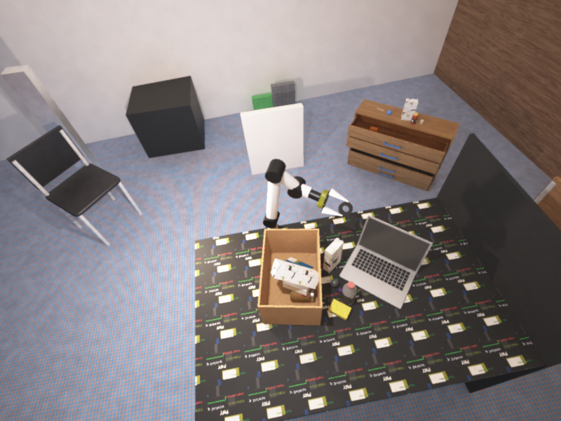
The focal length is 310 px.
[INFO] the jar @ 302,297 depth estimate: 1.43 m
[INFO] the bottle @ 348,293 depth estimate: 1.35 m
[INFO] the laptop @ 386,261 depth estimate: 1.56 m
